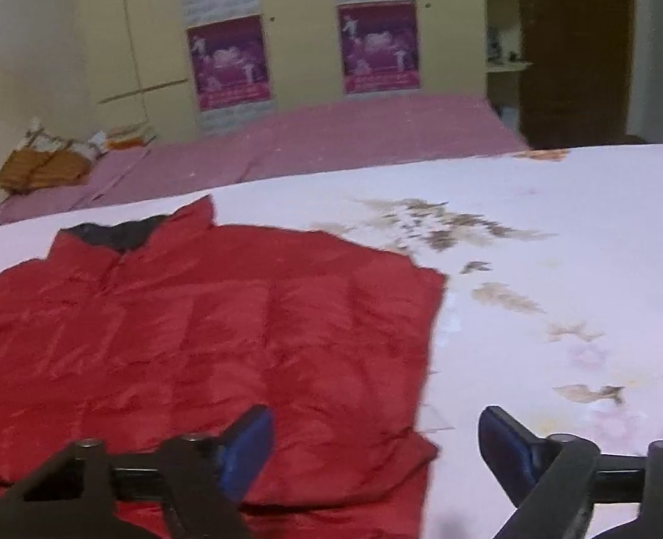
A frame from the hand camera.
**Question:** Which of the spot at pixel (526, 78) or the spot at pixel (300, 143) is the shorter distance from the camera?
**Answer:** spot at pixel (300, 143)

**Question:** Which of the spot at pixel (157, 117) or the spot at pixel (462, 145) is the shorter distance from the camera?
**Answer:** spot at pixel (462, 145)

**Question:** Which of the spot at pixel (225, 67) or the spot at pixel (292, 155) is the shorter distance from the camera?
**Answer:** spot at pixel (292, 155)

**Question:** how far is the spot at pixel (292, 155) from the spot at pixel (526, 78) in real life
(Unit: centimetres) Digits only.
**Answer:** 169

